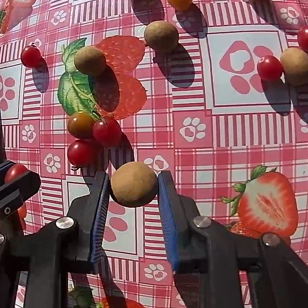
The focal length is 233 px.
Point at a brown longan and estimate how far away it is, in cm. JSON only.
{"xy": [133, 184], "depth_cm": 11.0}
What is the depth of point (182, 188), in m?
0.17
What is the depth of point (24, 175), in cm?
15.1
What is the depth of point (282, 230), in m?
0.14
